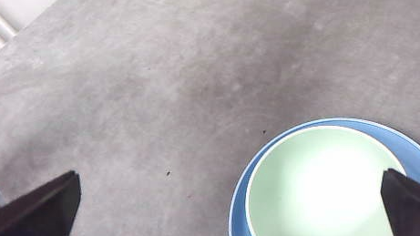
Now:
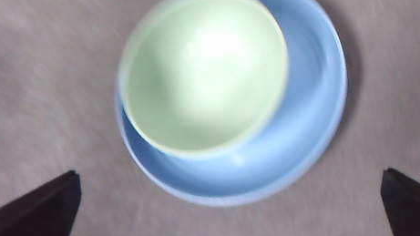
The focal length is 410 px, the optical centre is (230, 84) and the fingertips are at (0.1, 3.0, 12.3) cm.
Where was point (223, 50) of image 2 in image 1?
[342, 186]
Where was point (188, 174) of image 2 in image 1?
out of view
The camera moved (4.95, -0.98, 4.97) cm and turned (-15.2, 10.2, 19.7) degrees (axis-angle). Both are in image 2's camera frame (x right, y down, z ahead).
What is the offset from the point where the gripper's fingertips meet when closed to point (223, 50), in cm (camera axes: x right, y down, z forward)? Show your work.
Same point in image 1: (342, 186)
Lens distortion: small
Corrected for the turn = (342, 186) rotated by (15.2, -10.2, -19.7) degrees = (274, 46)
Parallax in x = 274 − 223 = 51 px
Pixels from centre = 274 − 230 = 44 px
Depth = (focal length × move right − pixels from centre × move ahead) ÷ parallax = (410 × 4.95 − 44 × 4.97) ÷ 51 = (2029.5 − 218.68) ÷ 51 = 1810.82 ÷ 51 = 35.5 cm
Right of the camera = (x − centre x) × depth ÷ focal length = (223 − 230) × 35.5 ÷ 410 = -0.6 cm
Down from the camera = (y − centre y) × depth ÷ focal length = (50 − 84) × 35.5 ÷ 410 = -2.9 cm
Offset = (right, down, depth) − fingertips = (-0.6, -2.9, 35.5) − (0.1, 3.0, 12.3) = (-0.7, -5.9, 23.2) cm
Would closing now pinch that exact spot? no
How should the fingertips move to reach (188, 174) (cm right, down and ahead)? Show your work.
Same point in image 1: out of view, so can't triangulate
Estimated depth ≈ 35.0 cm
Right of the camera = (x − centre x) × depth ÷ focal length = (188 − 230) × 35.0 ÷ 410 = -3.6 cm
Down from the camera = (y − centre y) × depth ÷ focal length = (174 − 84) × 35.0 ÷ 410 = 7.7 cm
Offset = (right, down, depth) − fingertips = (-3.6, 7.7, 35.0) − (0.1, 3.0, 12.3) = (-3.7, 4.7, 22.7) cm
Would closing now pinch that exact spot? no
